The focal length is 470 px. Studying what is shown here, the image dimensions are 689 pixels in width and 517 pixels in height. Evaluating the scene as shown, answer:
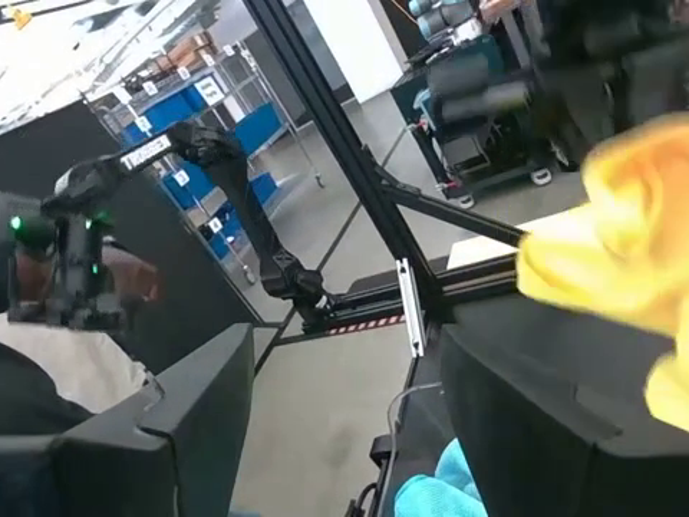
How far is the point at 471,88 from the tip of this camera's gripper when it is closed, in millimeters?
209

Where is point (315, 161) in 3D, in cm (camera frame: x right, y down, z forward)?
(-36.0, -113.0, 542.1)

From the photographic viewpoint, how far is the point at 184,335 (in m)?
2.601

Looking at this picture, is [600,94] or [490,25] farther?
[490,25]

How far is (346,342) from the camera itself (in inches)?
92.01

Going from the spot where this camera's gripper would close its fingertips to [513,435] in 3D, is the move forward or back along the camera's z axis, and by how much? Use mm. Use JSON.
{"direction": "back", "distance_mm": 33}

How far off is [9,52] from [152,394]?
4.660m

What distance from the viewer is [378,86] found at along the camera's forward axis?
5398mm

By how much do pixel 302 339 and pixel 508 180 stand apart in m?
1.672

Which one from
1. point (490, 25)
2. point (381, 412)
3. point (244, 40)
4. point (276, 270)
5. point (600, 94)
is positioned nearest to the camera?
point (600, 94)

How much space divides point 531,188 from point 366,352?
145.3 centimetres

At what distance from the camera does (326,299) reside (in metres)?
0.922

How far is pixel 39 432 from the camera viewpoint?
0.659m

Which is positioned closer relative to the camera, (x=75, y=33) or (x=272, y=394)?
(x=272, y=394)

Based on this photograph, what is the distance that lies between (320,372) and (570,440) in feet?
7.354

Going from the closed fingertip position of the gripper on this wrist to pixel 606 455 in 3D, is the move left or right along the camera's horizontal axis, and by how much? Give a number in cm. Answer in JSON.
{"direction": "right", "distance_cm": 3.1}

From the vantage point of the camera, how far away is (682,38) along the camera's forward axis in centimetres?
24.5

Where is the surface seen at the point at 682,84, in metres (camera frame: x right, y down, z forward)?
(0.169, -0.088, 0.248)

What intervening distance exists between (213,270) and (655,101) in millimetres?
2775

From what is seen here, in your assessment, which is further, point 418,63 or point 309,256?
point 309,256

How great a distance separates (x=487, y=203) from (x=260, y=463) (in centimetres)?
202.5

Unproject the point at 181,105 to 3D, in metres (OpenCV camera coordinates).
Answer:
(-1.465, -1.368, 4.036)

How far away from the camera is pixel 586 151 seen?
0.267m

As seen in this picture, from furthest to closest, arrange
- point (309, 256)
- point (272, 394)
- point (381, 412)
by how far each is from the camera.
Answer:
point (309, 256) → point (272, 394) → point (381, 412)

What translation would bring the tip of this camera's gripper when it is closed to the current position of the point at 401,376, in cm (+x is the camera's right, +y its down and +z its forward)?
(22.5, 46.5, 180.9)

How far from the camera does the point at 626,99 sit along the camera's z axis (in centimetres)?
25.2

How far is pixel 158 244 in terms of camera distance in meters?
2.610
